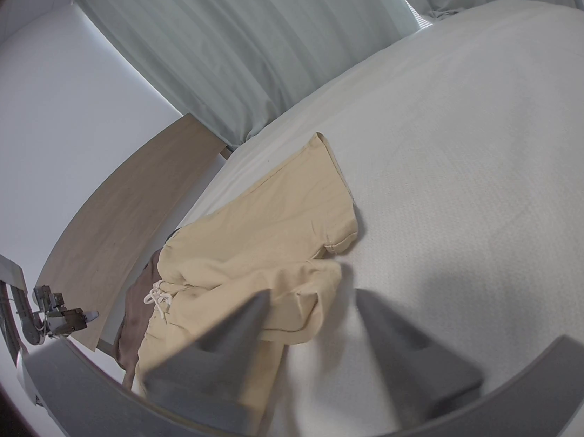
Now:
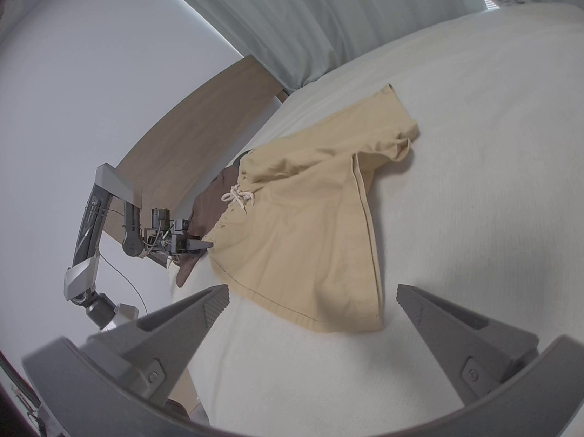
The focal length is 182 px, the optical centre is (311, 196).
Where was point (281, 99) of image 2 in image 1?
[225, 157]
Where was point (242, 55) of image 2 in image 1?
[181, 114]
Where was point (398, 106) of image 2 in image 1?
[330, 166]
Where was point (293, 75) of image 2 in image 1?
[234, 130]
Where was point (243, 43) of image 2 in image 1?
[181, 102]
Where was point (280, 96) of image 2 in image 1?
[223, 154]
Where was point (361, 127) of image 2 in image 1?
[279, 209]
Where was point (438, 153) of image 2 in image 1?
[405, 277]
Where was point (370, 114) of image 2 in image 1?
[293, 184]
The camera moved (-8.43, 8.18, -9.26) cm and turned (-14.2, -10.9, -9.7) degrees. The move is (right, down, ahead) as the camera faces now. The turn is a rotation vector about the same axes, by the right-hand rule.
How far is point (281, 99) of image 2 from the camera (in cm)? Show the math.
Same point in image 1: (225, 157)
Lens distortion: too large to triangulate
Depth ~ 136.6 cm
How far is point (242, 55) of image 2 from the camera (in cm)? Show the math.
Same point in image 1: (181, 114)
Lens distortion: too large to triangulate
Depth ~ 117.1 cm
